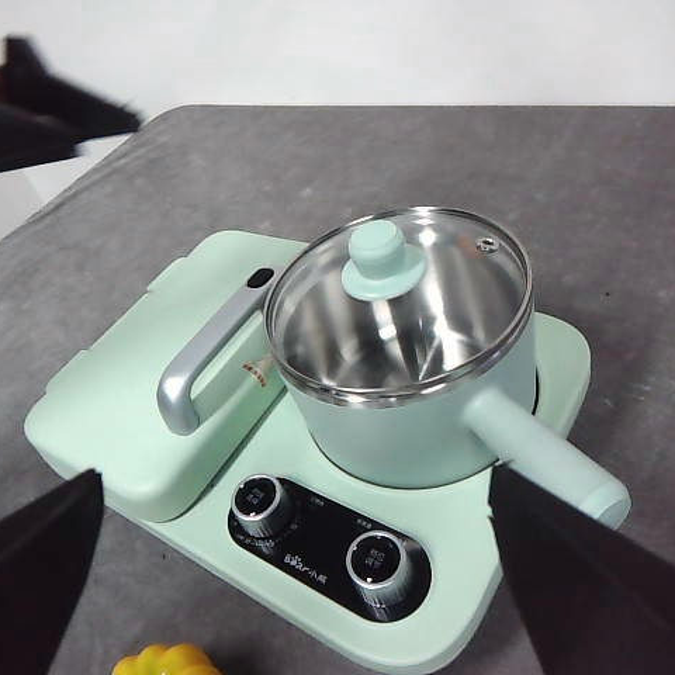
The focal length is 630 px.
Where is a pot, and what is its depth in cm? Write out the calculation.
Pixel: (398, 319)
Opposite edges: (387, 487), (434, 208)
Size in the image = sqrt((434 - 387)^2 + (487 - 208)^2) = 283 px
Actual size ≈ 17.3 cm
Depth = focal length * actual size / size in the image = 630 * 17.3 / 283 = 38.5 cm
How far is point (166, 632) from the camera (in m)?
0.42
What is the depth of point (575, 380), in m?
0.40
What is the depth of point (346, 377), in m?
0.36
